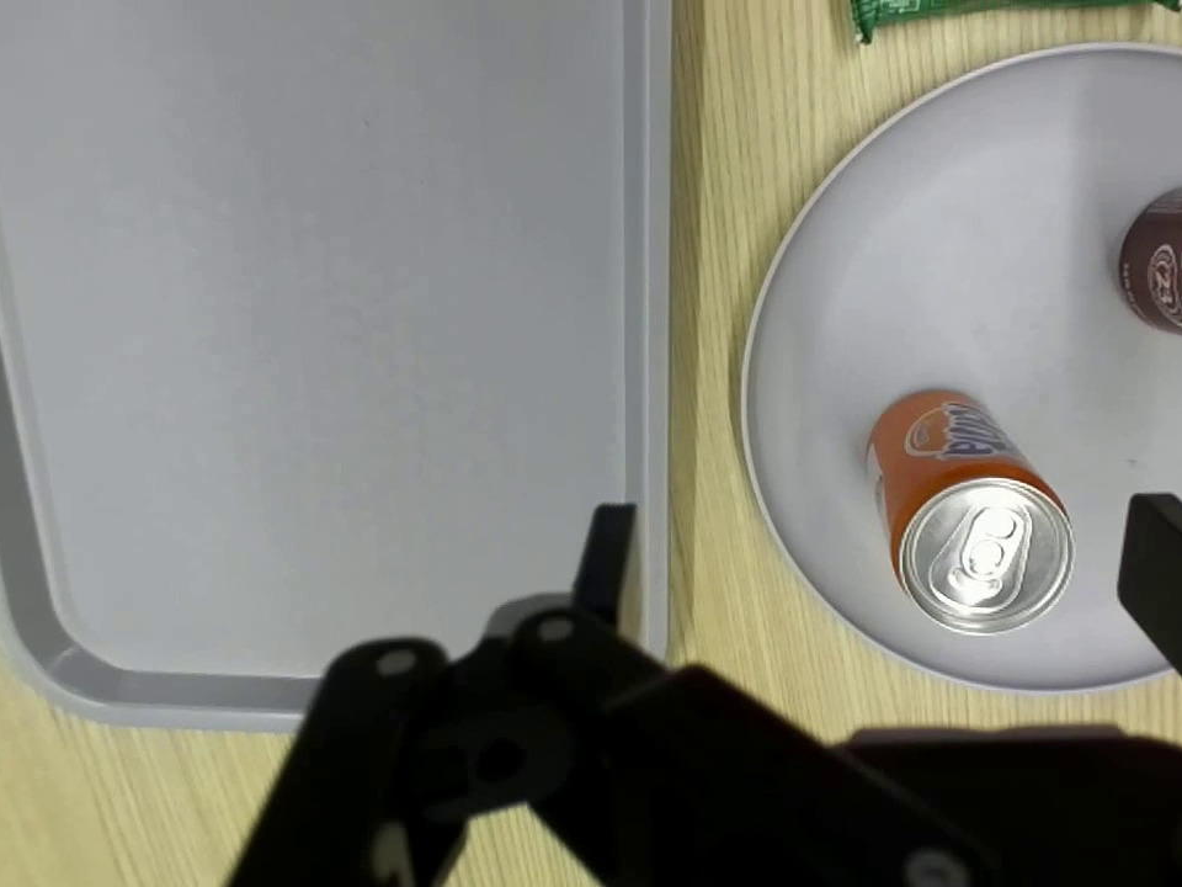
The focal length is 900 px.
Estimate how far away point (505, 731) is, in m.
0.103
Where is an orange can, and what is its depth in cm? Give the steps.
Location: (975, 519)
Edges: (895, 569), (1026, 460)
Apparent size = √((1026 - 895)² + (569 - 460)²) = 170 px
Actual size ≈ 5.4 cm
Distance = focal length · actual size / apparent size = 900 · 5.4 / 170 = 28.6 cm
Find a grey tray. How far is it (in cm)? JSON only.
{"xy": [291, 293], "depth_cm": 37.2}
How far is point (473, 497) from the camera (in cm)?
39.5
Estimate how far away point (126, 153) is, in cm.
35.9
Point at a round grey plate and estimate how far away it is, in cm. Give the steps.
Location: (942, 272)
Edges: (988, 67), (1149, 675)
Apparent size = √((1149 - 988)² + (675 - 67)²) = 629 px
Actual size ≈ 26.5 cm
Distance = focal length · actual size / apparent size = 900 · 26.5 / 629 = 37.9 cm
